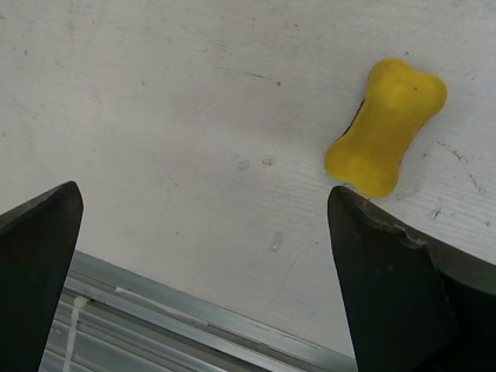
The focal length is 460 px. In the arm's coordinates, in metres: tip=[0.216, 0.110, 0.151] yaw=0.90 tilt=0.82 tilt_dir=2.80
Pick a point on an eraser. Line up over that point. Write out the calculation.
Eraser: at (385, 127)
Spot straight below the gripper: (289, 142)
Error right in the image ≈ 0.055 m
Error up in the image ≈ 0.013 m
Image right, in the arm's axes = (cos(yaw), sin(yaw)) = (cos(0.90), sin(0.90)) = (0.622, 0.783)
Image up, in the arm's axes = (-sin(yaw), cos(yaw)) = (-0.783, 0.622)
Move = error right × image right + error up × image up = 0.055 × (0.622, 0.783) + 0.013 × (-0.783, 0.622) = (0.024, 0.051) m
Goal = tip + move = (0.216, 0.110) + (0.024, 0.051) = (0.240, 0.161) m
Length of the move = √(0.024² + 0.051²) = 0.056 m
Lined up already (within 0.02 m)? 0.056 ≥ 0.02, so no
